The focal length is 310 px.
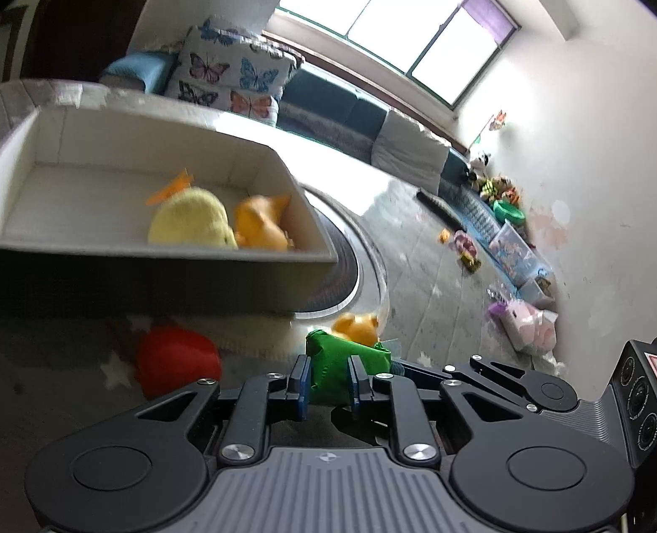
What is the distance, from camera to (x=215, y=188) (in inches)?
13.30

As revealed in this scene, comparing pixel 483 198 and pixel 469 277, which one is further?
pixel 483 198

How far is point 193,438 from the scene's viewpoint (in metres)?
0.07

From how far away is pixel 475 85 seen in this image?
2534 millimetres

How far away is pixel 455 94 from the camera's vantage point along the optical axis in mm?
2653

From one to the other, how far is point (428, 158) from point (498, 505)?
2276 mm

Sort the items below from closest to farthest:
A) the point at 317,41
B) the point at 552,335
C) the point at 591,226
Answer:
the point at 552,335, the point at 591,226, the point at 317,41

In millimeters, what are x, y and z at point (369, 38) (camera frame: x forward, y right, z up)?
(2157, 344, 1978)

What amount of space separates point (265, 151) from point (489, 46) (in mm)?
3341

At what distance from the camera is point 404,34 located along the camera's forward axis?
2163 mm

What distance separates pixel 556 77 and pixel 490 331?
2.74 m

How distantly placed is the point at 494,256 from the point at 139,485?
7.296 feet

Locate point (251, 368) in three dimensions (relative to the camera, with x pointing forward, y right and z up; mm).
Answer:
(214, -56, -74)

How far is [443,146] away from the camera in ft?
6.78

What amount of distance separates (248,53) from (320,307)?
1526 millimetres

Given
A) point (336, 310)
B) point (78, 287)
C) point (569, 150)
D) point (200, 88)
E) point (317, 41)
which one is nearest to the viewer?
point (78, 287)

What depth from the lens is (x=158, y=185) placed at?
28.9 cm

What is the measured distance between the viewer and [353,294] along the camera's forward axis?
34.4 centimetres

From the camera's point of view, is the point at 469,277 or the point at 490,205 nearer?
the point at 469,277

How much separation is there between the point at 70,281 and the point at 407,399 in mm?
183

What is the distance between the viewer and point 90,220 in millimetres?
211

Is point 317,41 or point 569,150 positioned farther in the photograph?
point 317,41

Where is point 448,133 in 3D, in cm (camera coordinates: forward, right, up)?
(254.9, 110.0, 124.2)
